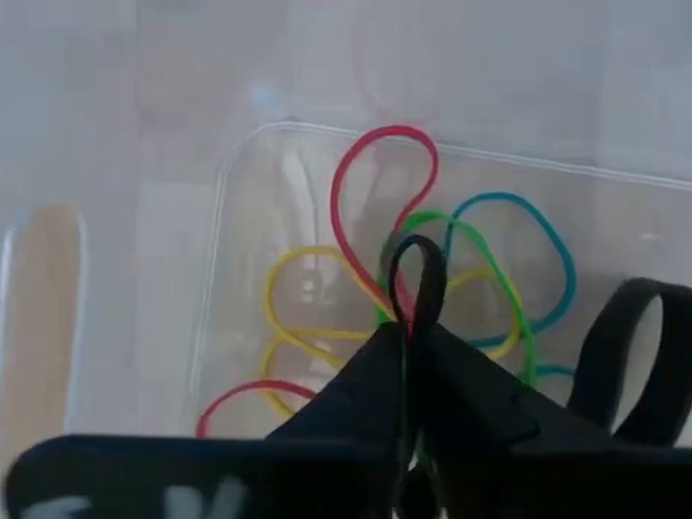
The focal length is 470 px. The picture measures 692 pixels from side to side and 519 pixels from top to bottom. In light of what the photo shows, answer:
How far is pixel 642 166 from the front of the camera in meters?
0.130

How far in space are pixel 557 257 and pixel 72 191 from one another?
14.7 cm

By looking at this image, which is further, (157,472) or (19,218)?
(19,218)

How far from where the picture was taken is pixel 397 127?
13.2 centimetres

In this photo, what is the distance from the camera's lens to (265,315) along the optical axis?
5.50 inches

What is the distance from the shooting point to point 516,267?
13.2cm

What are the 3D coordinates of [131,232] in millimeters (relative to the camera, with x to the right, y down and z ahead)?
(-66, -8, 144)

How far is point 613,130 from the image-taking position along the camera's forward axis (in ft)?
0.427

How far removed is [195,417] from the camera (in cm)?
14.6

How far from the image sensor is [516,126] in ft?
0.433

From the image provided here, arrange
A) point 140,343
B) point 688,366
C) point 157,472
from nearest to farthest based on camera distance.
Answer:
point 157,472 → point 688,366 → point 140,343

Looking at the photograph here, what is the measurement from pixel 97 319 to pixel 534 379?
134 millimetres

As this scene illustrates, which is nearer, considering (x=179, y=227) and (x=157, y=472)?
(x=157, y=472)

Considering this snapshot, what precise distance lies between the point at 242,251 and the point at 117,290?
0.043 metres

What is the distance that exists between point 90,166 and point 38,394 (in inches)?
2.98

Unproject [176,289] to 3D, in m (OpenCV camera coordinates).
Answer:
(-0.052, 0.009, 0.144)

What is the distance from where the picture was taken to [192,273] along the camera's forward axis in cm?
14.2

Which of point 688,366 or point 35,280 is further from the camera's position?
point 35,280

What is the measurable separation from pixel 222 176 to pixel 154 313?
0.047 meters

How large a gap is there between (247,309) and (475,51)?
3.93 inches

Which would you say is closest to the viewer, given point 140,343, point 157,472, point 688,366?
point 157,472

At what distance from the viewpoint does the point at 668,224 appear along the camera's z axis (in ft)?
0.424

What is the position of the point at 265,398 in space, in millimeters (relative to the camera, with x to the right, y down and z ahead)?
(-24, 43, 143)
